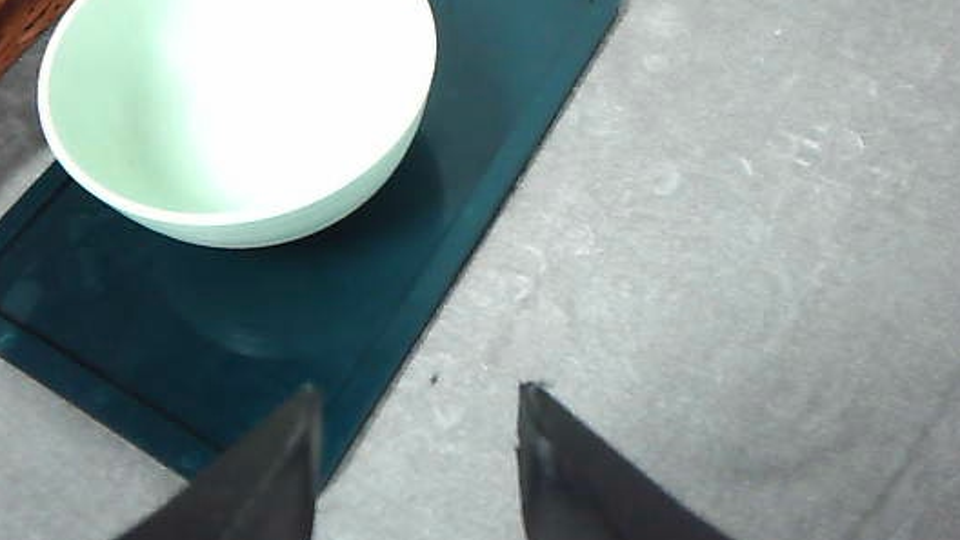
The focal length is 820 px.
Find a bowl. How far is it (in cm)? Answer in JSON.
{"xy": [237, 80], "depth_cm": 32.6}
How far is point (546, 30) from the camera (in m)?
0.347
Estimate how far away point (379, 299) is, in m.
0.293
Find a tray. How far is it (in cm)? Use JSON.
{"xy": [175, 340], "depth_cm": 29.1}
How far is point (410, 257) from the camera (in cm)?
30.1
